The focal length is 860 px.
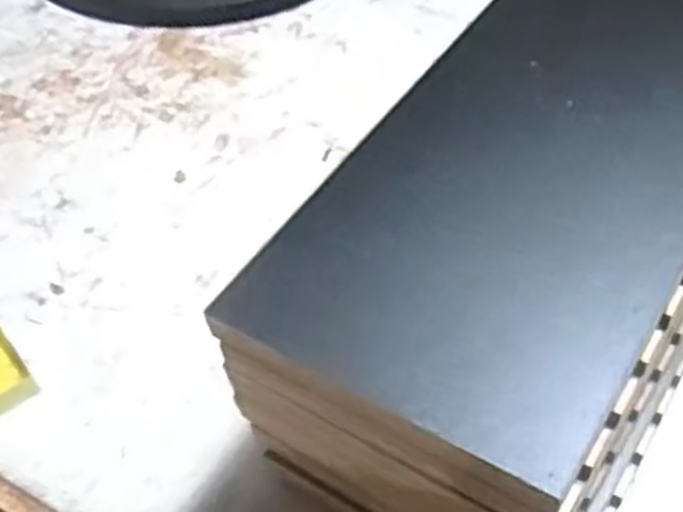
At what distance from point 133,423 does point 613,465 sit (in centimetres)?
30.4

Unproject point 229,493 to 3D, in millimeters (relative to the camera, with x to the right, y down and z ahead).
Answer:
(-67, 146, 536)

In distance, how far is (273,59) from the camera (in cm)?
78.2

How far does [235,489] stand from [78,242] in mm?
240

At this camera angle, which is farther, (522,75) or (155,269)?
(155,269)

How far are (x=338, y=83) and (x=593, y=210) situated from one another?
371 millimetres

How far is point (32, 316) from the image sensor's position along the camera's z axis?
63.6cm

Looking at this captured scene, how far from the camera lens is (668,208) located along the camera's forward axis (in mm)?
420

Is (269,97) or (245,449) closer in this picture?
(245,449)

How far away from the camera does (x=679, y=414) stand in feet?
1.734

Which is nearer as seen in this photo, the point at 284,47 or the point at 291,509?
the point at 291,509

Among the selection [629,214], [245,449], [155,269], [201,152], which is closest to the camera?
[629,214]

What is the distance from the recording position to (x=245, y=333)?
41.1 cm

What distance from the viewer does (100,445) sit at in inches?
22.35

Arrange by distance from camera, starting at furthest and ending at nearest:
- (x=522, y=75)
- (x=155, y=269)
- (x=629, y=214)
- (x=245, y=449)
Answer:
(x=155, y=269) → (x=245, y=449) → (x=522, y=75) → (x=629, y=214)

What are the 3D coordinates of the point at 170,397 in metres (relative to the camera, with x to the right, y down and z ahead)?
(-0.109, 0.092, 0.580)

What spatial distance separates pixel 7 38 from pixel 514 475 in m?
0.667

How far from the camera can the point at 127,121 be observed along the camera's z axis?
2.464 feet

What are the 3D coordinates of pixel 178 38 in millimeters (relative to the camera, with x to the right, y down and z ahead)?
(-140, -192, 808)

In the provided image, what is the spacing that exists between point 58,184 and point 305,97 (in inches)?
8.11

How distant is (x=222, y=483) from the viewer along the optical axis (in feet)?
1.776

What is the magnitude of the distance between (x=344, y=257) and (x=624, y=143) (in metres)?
0.166

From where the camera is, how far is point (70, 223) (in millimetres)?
685
